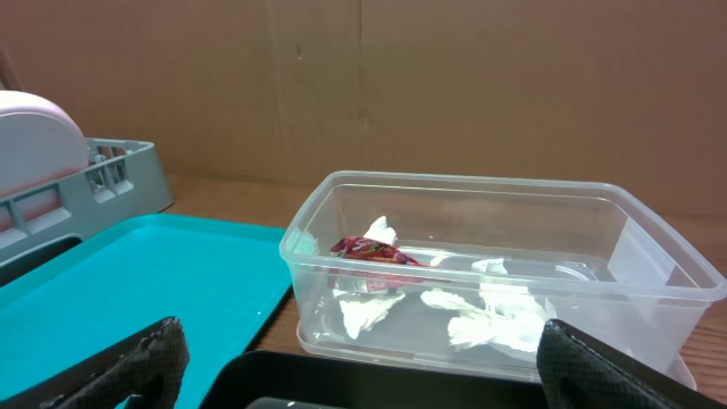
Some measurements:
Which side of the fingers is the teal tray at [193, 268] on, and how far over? left: 205 mm
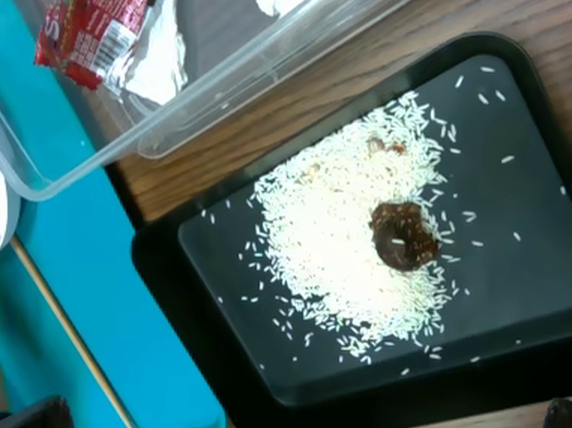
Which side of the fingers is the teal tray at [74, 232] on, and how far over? left: 196 mm
